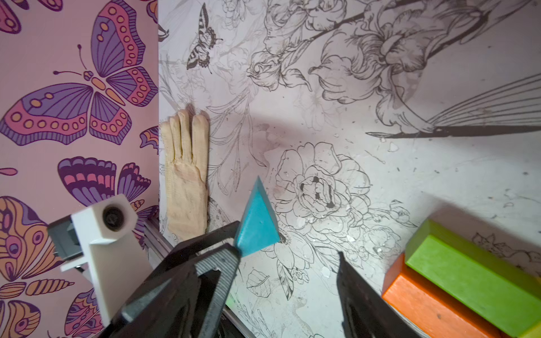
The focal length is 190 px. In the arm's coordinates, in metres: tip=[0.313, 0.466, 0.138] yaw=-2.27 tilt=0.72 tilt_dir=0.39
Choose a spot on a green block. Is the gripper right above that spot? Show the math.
Green block: pixel (491, 285)
Spot straight below the gripper: (343, 203)
Gap right in the image ~ 0.097 m
Gap up in the image ~ -0.020 m
Image right, in the arm's axes = (cos(yaw), sin(yaw)) = (cos(-2.27), sin(-2.27)) = (-0.644, -0.765)
Image up, in the arm's axes = (-sin(yaw), cos(yaw)) = (0.765, -0.644)
Move = gap right * image right + gap up * image up = 0.097 * (-0.644, -0.765) + (-0.020) * (0.765, -0.644) = (-0.078, -0.061) m
Goal = tip + move = (0.313, 0.466) + (-0.078, -0.061) = (0.235, 0.405) m
Length of the move = sqrt((-0.078)**2 + (-0.061)**2) = 0.099 m
Lined up (within 0.02 m)? 0.099 >= 0.02, so no
